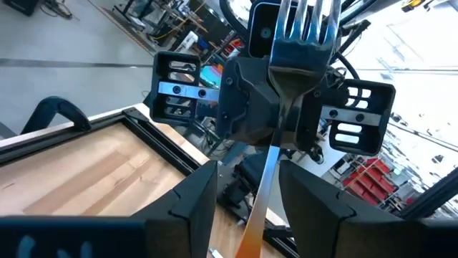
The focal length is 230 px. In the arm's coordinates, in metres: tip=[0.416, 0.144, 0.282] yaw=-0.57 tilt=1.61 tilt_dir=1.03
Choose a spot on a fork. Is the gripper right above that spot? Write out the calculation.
Fork: at (299, 54)
Spot straight below the gripper: (251, 171)
Gap right in the picture ≈ -0.018 m, ignoring height (the point only appears right of the landing spot because of the viewpoint)
Gap up in the picture ≈ -0.002 m
Picture right, in the arm's axes = (cos(yaw), sin(yaw)) = (cos(-0.57), sin(-0.57)) = (0.842, -0.540)
Picture up, in the arm's axes = (-sin(yaw), cos(yaw)) = (0.540, 0.842)
Move = gap right * picture right + gap up * picture up = -0.018 * (0.842, -0.540) + (-0.002) * (0.540, 0.842) = (-0.016, 0.008) m
New position = tip + move = (0.416, 0.144) + (-0.016, 0.008) = (0.400, 0.152) m
Distance to move = sqrt((-0.016)^2 + 0.008^2) = 0.018 m
Lined up (within 0.02 m)? 0.018 < 0.02, so yes
